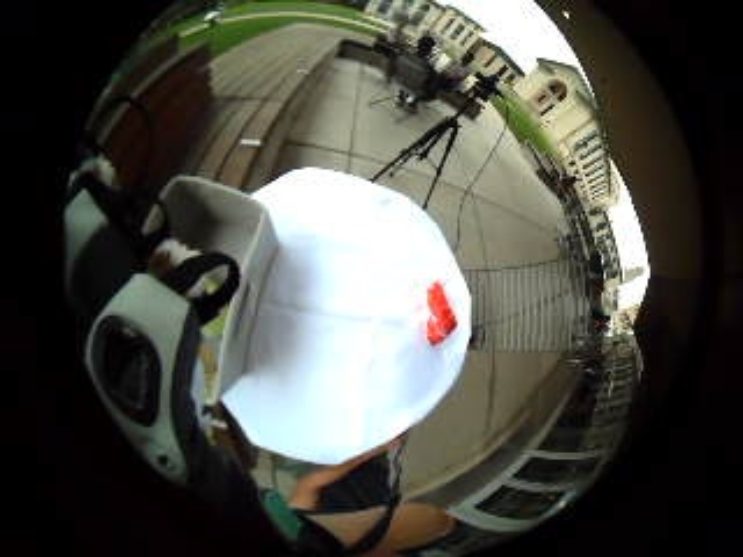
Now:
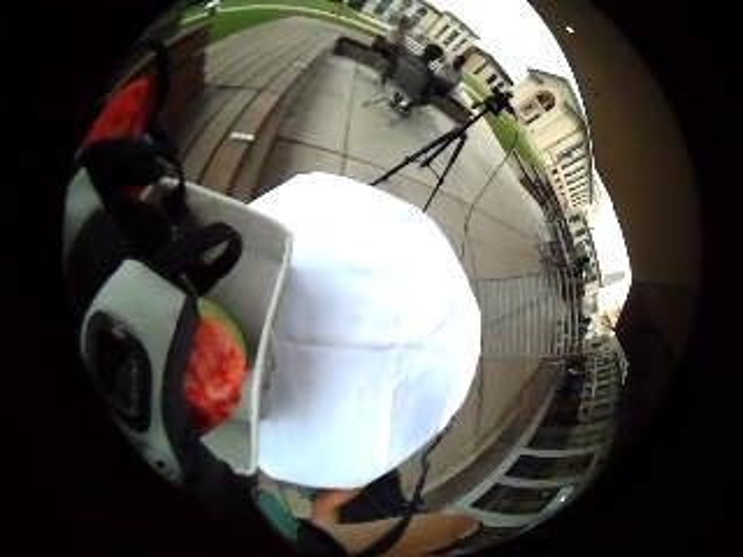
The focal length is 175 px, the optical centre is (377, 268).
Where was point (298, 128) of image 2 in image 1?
[305, 131]
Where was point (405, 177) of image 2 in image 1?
[412, 171]
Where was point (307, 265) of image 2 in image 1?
[292, 242]
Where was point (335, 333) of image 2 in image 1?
[317, 301]
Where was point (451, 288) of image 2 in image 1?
[438, 269]
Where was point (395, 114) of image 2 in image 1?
[402, 111]
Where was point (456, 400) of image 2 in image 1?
[443, 381]
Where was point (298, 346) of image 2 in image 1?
[280, 310]
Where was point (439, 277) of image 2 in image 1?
[425, 257]
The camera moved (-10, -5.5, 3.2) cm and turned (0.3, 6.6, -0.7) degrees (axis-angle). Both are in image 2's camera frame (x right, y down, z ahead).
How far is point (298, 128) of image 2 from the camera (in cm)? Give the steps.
Match in image 1: (305, 131)
Lens distortion: too large to triangulate
Depth ≈ 123.0 cm
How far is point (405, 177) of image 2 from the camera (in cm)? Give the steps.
Match in image 1: (412, 171)
Lens distortion: too large to triangulate
Depth ≈ 157.2 cm
